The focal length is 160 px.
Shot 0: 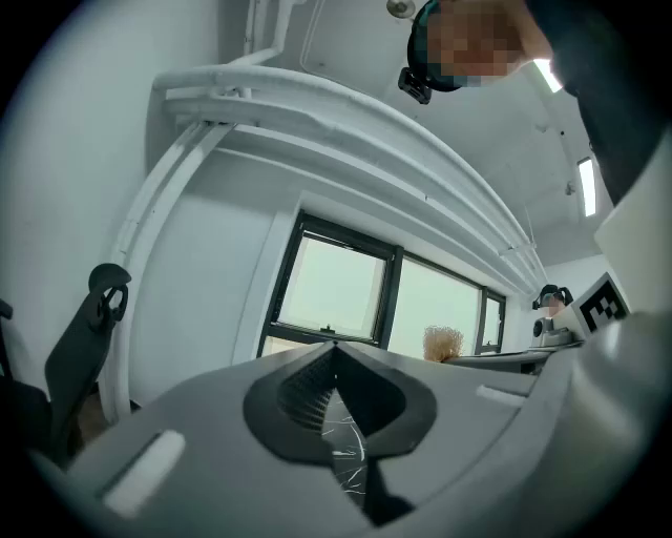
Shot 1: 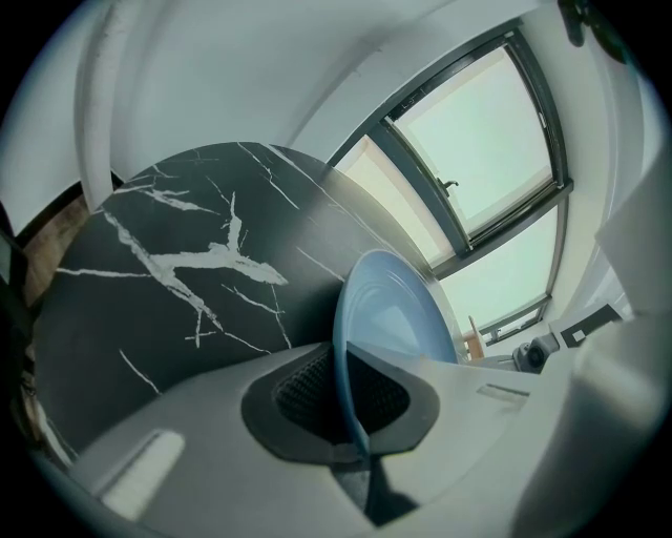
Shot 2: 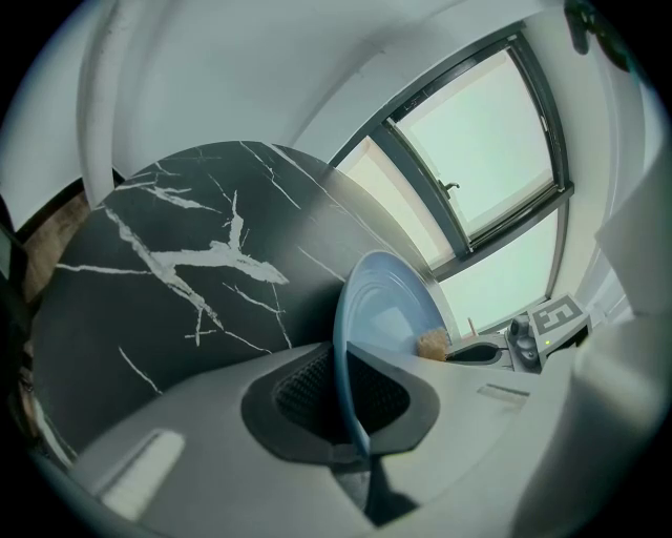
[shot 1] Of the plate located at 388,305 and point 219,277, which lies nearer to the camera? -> Point 219,277.
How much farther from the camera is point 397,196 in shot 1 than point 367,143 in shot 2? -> 15.6 cm.
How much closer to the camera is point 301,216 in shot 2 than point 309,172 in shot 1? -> 8.3 cm.
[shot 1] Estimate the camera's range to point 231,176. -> Around 12.8 cm.
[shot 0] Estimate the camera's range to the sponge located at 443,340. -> Around 13.5 cm.
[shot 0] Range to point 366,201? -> Around 107.7 cm.
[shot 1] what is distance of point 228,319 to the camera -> Around 7.6 cm.
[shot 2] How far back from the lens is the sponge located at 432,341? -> Around 17.1 cm.
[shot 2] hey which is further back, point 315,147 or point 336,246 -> Point 315,147.
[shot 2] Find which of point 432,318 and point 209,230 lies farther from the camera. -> Point 432,318.
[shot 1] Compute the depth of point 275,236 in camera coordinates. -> Around 13.1 cm.
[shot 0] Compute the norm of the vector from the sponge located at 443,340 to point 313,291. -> Around 113.0 cm.
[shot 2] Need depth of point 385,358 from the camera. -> Around 8.2 cm.
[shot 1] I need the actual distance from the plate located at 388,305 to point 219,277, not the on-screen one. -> Around 16.9 cm.
